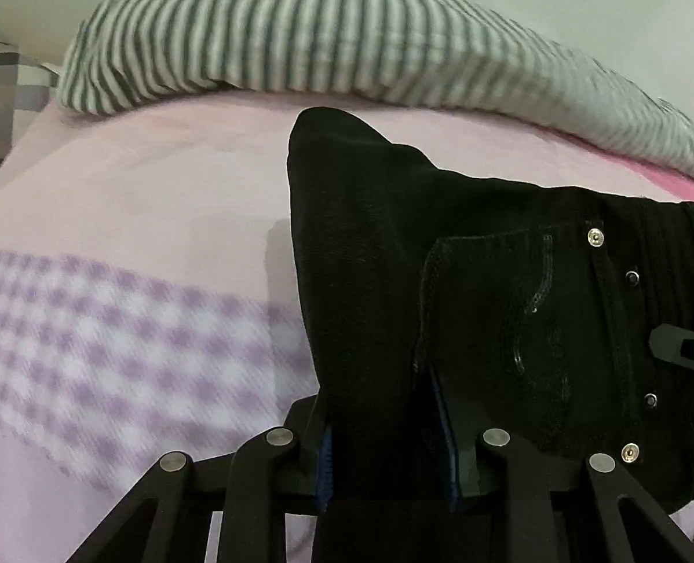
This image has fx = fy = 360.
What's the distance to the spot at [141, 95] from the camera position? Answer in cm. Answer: Roughly 26.8 centimetres.
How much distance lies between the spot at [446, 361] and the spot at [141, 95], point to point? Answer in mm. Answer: Looks like 348 millimetres.
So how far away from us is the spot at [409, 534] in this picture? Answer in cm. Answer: Depth: 10.1 centimetres.
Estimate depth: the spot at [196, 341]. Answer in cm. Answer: That's 20.1 centimetres.
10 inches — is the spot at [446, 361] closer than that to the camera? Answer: Yes.
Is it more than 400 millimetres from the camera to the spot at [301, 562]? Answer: No.
